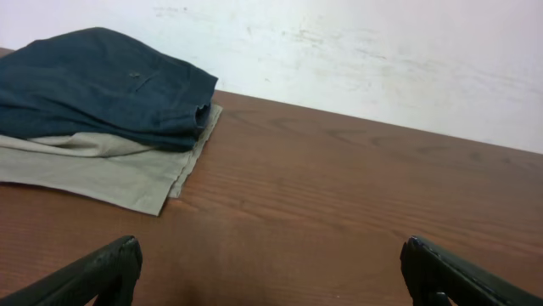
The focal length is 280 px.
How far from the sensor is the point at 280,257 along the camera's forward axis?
28.1 centimetres

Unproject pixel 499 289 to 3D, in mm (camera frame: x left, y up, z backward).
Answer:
(-52, -31, -63)

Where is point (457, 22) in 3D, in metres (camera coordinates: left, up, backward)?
(-0.354, 0.253, -0.525)

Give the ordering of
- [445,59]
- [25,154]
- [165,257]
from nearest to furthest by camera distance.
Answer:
[165,257] → [25,154] → [445,59]

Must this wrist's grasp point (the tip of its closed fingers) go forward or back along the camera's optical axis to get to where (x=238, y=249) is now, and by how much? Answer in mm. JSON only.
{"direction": "forward", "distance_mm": 183}

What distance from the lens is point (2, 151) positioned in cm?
27.4

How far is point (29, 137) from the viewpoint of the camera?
0.279 m

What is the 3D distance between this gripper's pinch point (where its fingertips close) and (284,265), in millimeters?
196

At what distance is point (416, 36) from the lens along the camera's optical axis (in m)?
0.536

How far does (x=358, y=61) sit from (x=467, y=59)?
0.742ft

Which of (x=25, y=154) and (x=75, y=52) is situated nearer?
(x=25, y=154)

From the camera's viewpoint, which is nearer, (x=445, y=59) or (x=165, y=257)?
(x=165, y=257)

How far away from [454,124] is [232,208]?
58.9 centimetres

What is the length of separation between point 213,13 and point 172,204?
0.373 metres

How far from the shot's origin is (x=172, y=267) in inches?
9.75

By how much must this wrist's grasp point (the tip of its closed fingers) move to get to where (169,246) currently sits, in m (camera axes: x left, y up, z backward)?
(0.099, -0.056, -0.168)

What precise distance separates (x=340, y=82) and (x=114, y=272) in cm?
56.8

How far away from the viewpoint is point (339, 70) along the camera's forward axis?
569 millimetres

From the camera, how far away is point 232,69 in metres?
0.562

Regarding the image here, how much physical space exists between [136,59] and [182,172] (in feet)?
0.685

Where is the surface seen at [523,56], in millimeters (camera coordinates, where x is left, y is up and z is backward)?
(-515, 201, -564)

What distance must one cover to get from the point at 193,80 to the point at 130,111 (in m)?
0.139

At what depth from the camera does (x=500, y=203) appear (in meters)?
0.458

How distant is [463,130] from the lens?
2.149ft

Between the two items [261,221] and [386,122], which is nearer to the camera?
[261,221]

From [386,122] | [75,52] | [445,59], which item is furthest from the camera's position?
[386,122]

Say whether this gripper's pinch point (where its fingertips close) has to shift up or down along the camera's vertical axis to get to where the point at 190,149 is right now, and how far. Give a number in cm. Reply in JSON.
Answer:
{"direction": "up", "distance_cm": 4.0}
